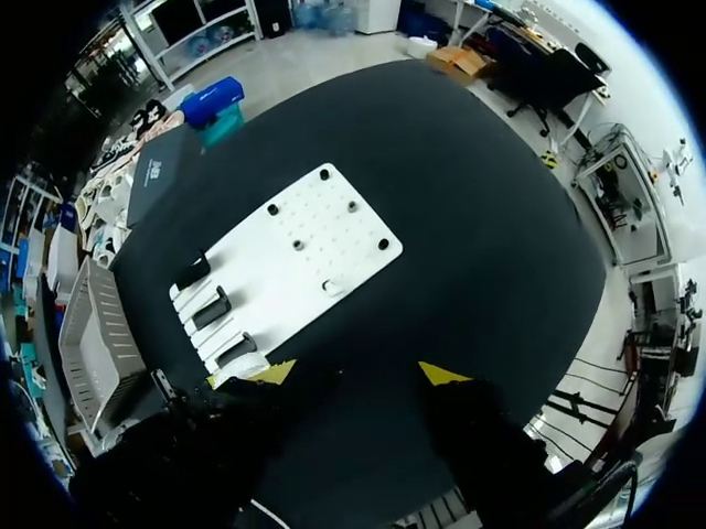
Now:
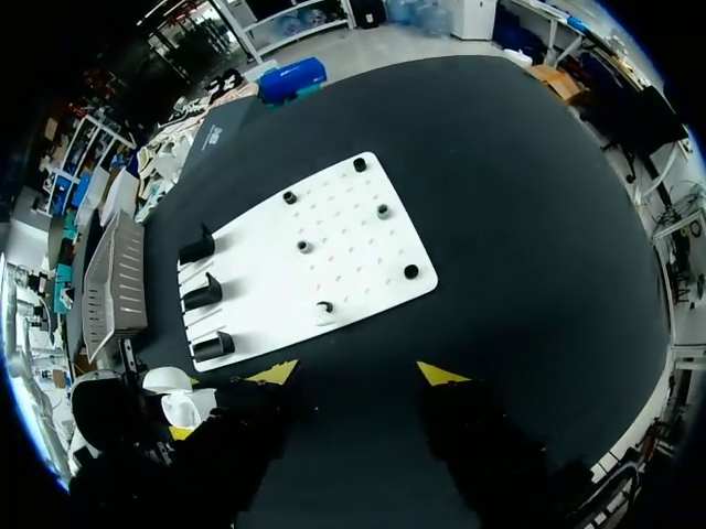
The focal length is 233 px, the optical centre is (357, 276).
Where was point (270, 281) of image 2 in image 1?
[274, 280]
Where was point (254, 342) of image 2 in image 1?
[274, 334]
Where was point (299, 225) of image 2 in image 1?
[287, 230]
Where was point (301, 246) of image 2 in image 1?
[295, 244]
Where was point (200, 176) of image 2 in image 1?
[167, 208]
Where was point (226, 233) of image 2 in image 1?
[218, 250]
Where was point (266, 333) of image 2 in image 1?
[282, 323]
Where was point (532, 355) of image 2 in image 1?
[483, 282]
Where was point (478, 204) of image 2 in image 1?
[416, 188]
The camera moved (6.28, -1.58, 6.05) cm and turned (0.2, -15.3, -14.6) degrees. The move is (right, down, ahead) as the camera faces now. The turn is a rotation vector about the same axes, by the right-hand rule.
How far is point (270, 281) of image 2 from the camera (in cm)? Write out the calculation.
Match in image 1: (274, 280)
Lens distortion: small
With the camera's turn undone = (274, 280) rotated by (-0.2, 15.3, 14.6) degrees = (340, 268)
Disparity in x = 340 − 270 = 70 px
Pixels from centre = 340 − 357 = -17 px
Depth = (focal length × move right − pixels from centre × move ahead) / disparity = (233 × 6.28 − (-17) × 6.05) / 70 = (1463.24 − (-102.85)) / 70 = 1566.09 / 70 = 22.4 cm
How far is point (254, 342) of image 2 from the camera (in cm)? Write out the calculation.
Match in image 1: (274, 334)
Lens distortion: too large to triangulate
Depth ≈ 21.6 cm
